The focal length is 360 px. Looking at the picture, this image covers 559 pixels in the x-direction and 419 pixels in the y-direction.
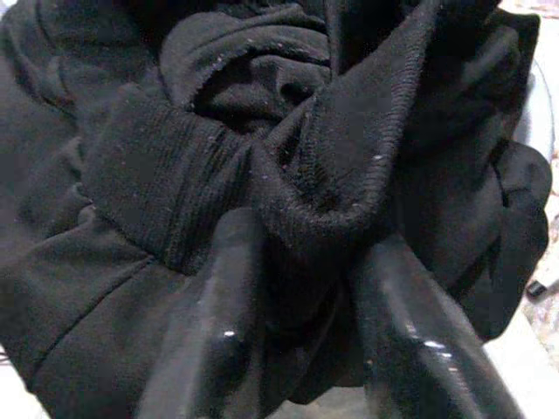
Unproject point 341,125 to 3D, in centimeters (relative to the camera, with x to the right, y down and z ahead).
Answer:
(1.5, -2.1, 9.0)

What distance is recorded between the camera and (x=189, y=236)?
10.5 centimetres

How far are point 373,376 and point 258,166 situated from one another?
0.183ft

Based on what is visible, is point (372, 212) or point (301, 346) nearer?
point (372, 212)

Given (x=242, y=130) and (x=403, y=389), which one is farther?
(x=242, y=130)

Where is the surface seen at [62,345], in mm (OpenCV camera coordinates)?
(-61, 38, 97)

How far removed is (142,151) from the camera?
11.2 centimetres

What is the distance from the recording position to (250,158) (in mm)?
99

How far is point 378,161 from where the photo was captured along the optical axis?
0.07 metres

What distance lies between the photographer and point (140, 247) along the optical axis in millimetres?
111

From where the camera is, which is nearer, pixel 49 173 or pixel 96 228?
pixel 96 228

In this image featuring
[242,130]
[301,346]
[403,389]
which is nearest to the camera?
[403,389]

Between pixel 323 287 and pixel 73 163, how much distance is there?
0.12 meters

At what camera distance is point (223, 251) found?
7.0 centimetres

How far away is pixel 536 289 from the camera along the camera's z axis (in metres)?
0.70

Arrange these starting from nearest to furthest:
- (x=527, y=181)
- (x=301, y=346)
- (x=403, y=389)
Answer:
(x=403, y=389) < (x=301, y=346) < (x=527, y=181)

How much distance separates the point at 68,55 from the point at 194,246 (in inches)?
4.87

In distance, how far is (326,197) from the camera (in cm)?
8.3

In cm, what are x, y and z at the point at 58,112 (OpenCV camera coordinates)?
(-10.5, -4.5, 16.4)

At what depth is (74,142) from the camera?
15.1 cm

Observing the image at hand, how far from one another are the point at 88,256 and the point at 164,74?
3.36 inches

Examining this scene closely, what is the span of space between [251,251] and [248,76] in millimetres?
75

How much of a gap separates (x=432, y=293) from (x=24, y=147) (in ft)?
0.59
